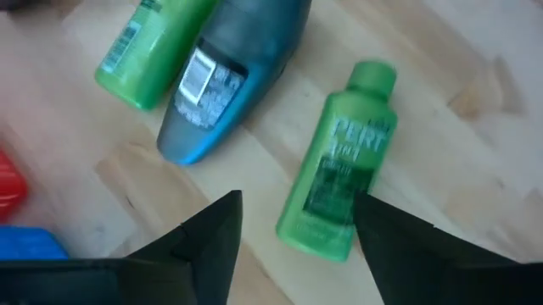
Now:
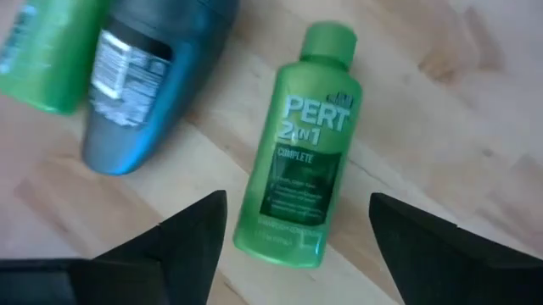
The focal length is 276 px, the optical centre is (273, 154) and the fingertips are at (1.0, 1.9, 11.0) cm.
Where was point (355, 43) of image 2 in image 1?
[395, 80]
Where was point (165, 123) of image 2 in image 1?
[228, 127]
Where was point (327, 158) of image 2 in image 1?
[362, 172]
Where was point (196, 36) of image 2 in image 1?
[267, 61]
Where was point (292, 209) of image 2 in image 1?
[329, 211]
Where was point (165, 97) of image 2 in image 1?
[233, 106]
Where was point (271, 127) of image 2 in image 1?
[318, 142]
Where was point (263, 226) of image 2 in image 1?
[304, 221]
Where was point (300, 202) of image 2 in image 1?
[336, 206]
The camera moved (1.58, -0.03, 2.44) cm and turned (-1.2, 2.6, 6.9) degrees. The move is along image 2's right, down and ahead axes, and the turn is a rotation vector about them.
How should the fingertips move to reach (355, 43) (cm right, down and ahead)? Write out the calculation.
In image 1: (395, 80)
Lens distortion: small
With the camera's turn undone = (395, 80) rotated by (1.2, -2.6, -6.9) degrees = (371, 62)
Shift in y = 62 - 43 = 19 px
Pixels from centre = 62 - 154 = -92 px
Depth = (focal length * move down - pixels from centre * move ahead) / shift = (276 * (-0.03) - (-92) * 2.44) / 19 = (-8.28 - (-224.48)) / 19 = 216.2 / 19 = 11.4 cm
Right of the camera = (x - centre x) * depth / focal length = (355 - 273) * 11.4 / 276 = 3.4 cm
Down from the camera = (y - centre y) * depth / focal length = (43 - 154) * 11.4 / 276 = -4.6 cm
Offset = (right, down, depth) - fingertips = (3.4, -4.6, 11.4) - (1.0, 1.9, 11.0) = (2.4, -6.5, 0.4) cm
Would the fingertips close on that exact spot? no
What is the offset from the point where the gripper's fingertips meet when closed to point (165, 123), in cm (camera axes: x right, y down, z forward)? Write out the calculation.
In image 1: (228, 127)
Lens distortion: small
With the camera's turn undone = (228, 127) rotated by (1.2, -2.6, -6.9) degrees = (212, 127)
Shift in x = 212 - 165 = 47 px
Pixels from centre = 212 - 273 = -61 px
Depth = (focal length * move right - pixels from centre * move ahead) / shift = (276 * 1.58 - (-61) * 2.44) / 47 = (436.08 - (-148.84)) / 47 = 584.92 / 47 = 12.4 cm
Right of the camera = (x - centre x) * depth / focal length = (165 - 273) * 12.4 / 276 = -4.9 cm
Down from the camera = (y - centre y) * depth / focal length = (123 - 154) * 12.4 / 276 = -1.4 cm
Offset = (right, down, depth) - fingertips = (-4.9, -1.4, 12.4) - (1.0, 1.9, 11.0) = (-5.9, -3.3, 1.4) cm
Would the fingertips close on that exact spot? no
